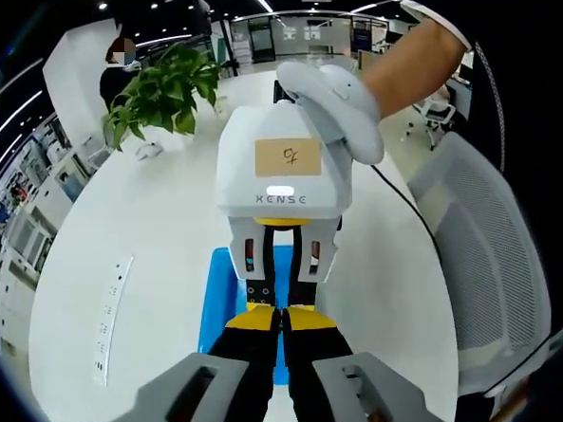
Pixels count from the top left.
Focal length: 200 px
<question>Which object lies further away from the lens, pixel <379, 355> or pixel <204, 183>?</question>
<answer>Pixel <204, 183>.</answer>
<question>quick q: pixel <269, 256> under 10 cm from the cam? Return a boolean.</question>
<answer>False</answer>
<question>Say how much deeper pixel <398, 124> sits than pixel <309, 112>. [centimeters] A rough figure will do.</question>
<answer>About 202 cm.</answer>
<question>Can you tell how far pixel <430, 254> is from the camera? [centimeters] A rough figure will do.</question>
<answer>About 26 cm.</answer>
